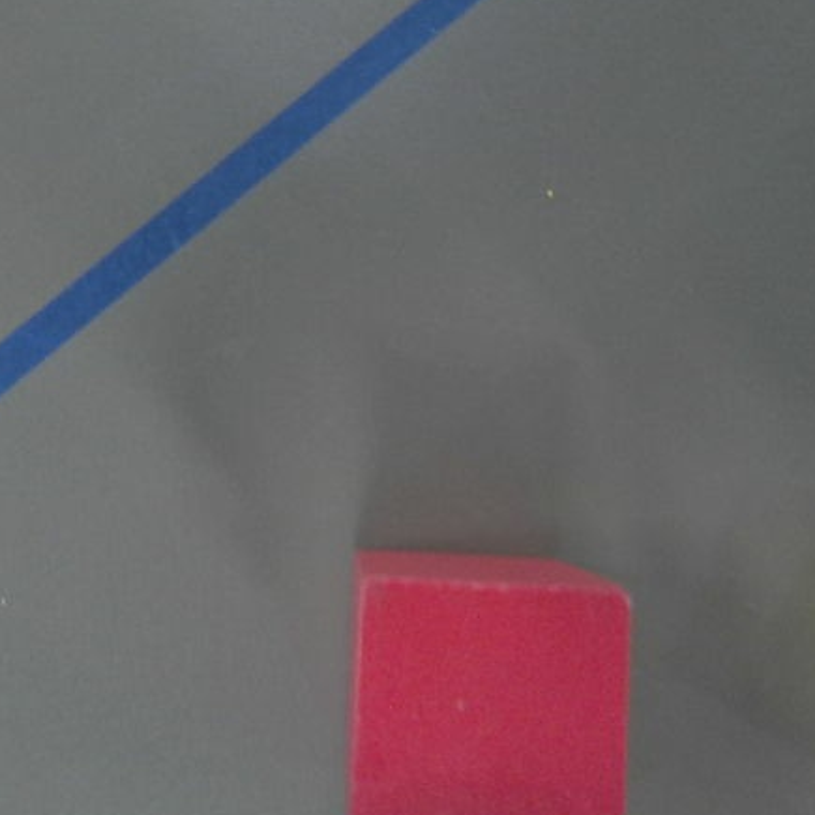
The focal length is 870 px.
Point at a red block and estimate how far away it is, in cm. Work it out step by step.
Pixel: (491, 660)
Edges: (355, 696), (626, 703)
Size in pixels = sqrt((626 - 355)^2 + (703 - 696)^2) = 271 px
Real size: about 4.9 cm
Depth = focal length * real size / size in pixels = 870 * 4.9 / 271 = 15.7 cm
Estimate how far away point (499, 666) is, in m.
0.158
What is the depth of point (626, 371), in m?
0.212
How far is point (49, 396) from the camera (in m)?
0.208
